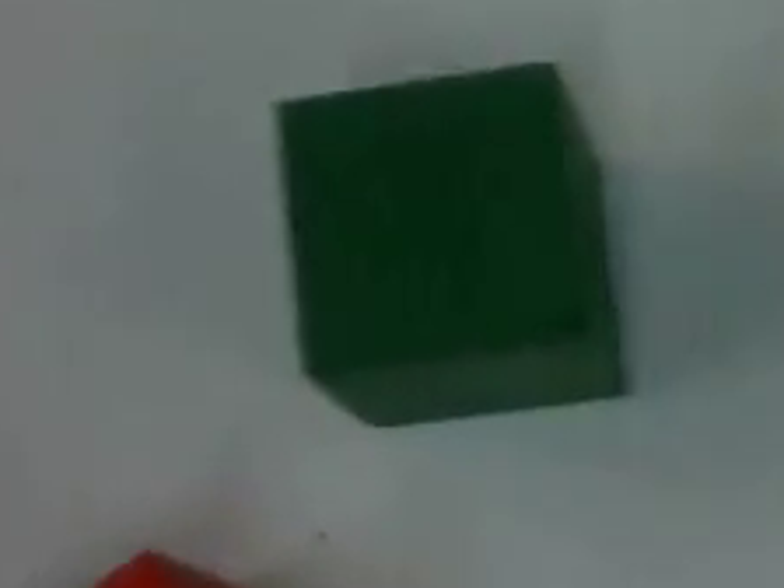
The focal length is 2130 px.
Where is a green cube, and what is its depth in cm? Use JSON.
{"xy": [449, 222], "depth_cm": 35.0}
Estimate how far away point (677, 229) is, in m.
0.40
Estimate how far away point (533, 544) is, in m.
0.39
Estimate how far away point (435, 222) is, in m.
0.35
